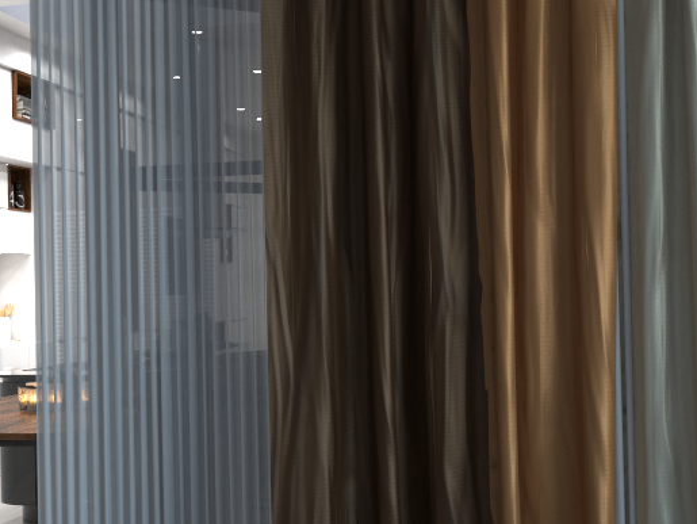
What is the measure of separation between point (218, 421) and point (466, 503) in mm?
501

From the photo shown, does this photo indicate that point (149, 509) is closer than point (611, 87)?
No

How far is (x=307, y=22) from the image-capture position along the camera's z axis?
2205 millimetres

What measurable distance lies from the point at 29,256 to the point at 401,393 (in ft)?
26.4

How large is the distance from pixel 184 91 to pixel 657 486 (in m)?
1.15

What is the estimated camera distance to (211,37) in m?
2.36

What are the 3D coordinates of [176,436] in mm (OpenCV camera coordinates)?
(-344, 349, 2380)

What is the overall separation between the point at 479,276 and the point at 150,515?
2.67 feet

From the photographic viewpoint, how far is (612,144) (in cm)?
215

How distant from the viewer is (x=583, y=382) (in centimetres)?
213

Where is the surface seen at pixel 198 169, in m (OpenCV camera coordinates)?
(-0.30, -0.18, 2.35)

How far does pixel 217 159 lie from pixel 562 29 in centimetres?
69

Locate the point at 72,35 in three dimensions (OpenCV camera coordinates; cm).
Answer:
(-57, -47, 244)

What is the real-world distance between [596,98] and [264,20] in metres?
0.61

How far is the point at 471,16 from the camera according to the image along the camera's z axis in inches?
88.1

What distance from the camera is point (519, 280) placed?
220cm

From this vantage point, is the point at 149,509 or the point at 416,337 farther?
the point at 149,509

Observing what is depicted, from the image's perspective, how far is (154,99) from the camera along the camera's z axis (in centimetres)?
240

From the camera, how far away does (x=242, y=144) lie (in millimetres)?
2343

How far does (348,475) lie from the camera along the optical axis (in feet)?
7.22
